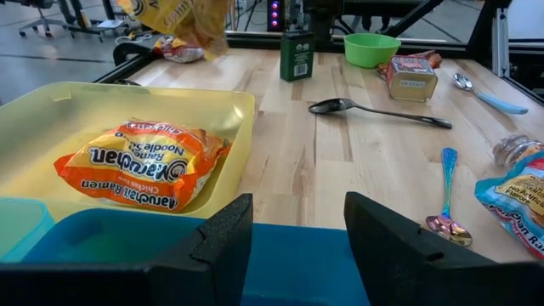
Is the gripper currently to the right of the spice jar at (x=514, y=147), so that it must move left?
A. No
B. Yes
A.
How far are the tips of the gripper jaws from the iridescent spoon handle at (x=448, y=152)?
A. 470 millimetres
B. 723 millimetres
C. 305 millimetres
C.
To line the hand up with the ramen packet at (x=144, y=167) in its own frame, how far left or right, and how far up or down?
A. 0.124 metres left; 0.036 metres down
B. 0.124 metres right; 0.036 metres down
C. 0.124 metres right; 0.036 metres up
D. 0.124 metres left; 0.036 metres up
A.
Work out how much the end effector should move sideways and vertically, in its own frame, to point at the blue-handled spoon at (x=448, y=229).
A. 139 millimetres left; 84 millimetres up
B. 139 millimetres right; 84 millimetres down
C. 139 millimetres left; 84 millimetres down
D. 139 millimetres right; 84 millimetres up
B.
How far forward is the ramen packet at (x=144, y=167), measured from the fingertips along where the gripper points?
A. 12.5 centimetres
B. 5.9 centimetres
A.
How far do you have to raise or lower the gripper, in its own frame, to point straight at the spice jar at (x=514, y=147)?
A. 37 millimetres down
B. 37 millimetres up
A.
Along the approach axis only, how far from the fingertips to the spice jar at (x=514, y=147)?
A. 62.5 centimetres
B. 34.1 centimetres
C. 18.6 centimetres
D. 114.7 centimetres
C.
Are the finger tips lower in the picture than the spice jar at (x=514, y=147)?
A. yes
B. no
A.
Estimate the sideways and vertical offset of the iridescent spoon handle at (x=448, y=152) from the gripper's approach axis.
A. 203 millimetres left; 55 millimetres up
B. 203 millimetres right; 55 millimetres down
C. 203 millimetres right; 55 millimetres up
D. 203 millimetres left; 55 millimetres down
B.
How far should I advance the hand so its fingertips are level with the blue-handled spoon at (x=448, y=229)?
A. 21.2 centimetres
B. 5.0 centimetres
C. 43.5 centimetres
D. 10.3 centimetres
D.
